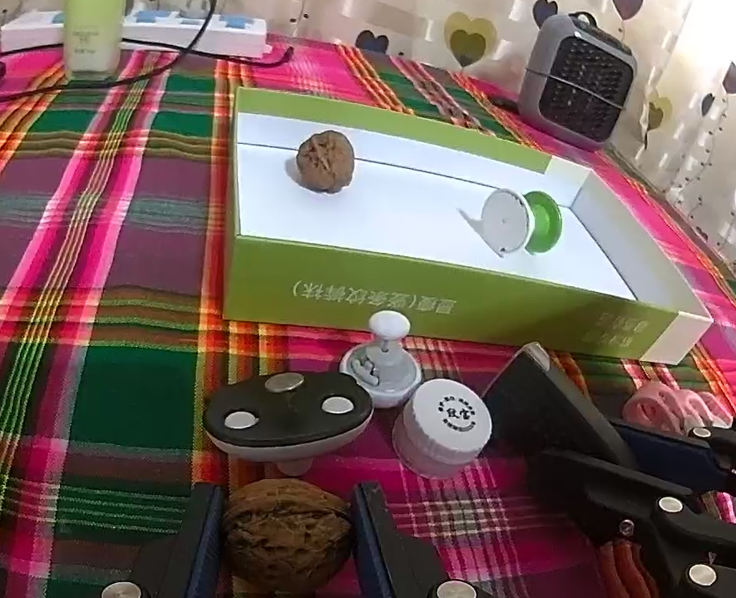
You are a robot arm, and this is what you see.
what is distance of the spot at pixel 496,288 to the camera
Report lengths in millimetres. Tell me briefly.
Approximately 180 millimeters.

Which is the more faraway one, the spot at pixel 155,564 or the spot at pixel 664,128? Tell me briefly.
the spot at pixel 664,128

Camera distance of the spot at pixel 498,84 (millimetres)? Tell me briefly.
Approximately 627 millimeters.

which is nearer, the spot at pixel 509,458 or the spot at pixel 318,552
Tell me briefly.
The spot at pixel 318,552, by the look of it.

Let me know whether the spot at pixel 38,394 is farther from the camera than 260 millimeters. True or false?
False.

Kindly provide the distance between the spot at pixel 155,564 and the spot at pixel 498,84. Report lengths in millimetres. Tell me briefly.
Somewhere around 679 millimeters.

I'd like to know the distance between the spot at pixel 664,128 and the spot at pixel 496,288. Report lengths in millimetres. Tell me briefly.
~739 millimeters

